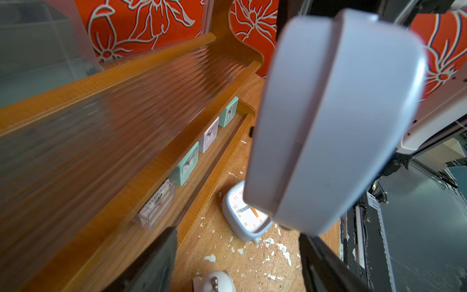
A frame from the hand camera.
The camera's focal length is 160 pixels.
<question>Is 5 inches more than the distance from the fingertips to the clock at pixel (250, 222)? True or false?</question>
<answer>False.</answer>
